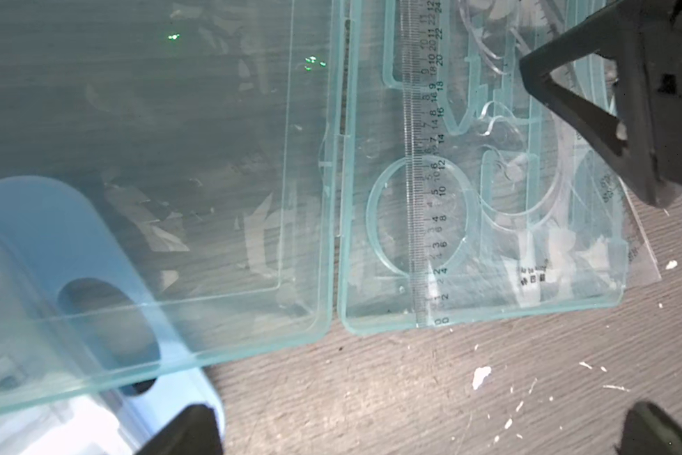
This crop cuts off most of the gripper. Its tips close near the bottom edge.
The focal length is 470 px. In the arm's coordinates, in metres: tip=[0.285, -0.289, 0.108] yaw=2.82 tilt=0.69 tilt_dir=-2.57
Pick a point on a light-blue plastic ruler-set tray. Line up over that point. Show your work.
Light-blue plastic ruler-set tray: at (81, 90)
Spot straight below the gripper: (295, 325)
Offset right in the picture ≈ -0.070 m
Offset up in the picture ≈ 0.076 m
Picture right, in the arm's axes = (cos(yaw), sin(yaw)) = (cos(2.82), sin(2.82)) = (-0.949, 0.316)
Picture up, in the arm's axes = (-sin(yaw), cos(yaw)) = (-0.316, -0.949)
Move = offset right * picture right + offset up * picture up = -0.070 * (-0.949, 0.316) + 0.076 * (-0.316, -0.949) = (0.042, -0.094) m
Goal = tip + move = (0.285, -0.289) + (0.042, -0.094) = (0.327, -0.383) m
Length of the move = sqrt(0.042^2 + (-0.094)^2) = 0.103 m
Lined up to begin with (within 0.02 m)? 0.103 >= 0.02, so no
